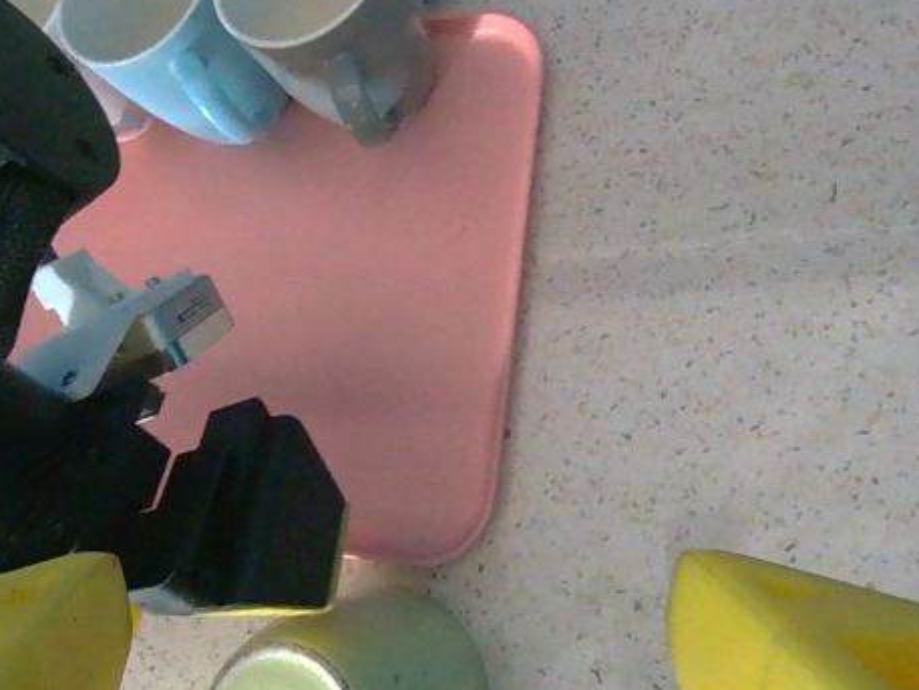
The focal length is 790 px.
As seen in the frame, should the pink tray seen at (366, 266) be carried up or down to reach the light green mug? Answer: down
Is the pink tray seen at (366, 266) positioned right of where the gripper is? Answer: no
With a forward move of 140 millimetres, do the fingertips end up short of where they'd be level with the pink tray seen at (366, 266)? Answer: yes
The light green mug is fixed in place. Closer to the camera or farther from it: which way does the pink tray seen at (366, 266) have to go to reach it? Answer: closer
